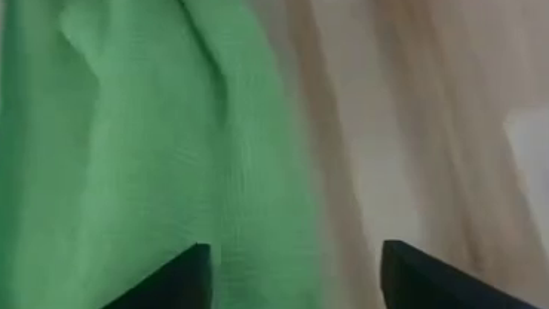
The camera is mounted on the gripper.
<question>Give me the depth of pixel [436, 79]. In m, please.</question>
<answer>That's 0.162 m.</answer>
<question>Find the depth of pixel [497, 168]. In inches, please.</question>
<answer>It's about 5.9 in away.</answer>
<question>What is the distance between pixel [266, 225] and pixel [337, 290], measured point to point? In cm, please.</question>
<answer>About 3.1 cm apart.</answer>
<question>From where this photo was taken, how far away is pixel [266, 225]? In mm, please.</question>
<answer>I'd estimate 142 mm.</answer>
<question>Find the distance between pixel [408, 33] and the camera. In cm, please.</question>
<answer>Around 16.8 cm.</answer>
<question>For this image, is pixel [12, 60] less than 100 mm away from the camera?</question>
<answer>no</answer>
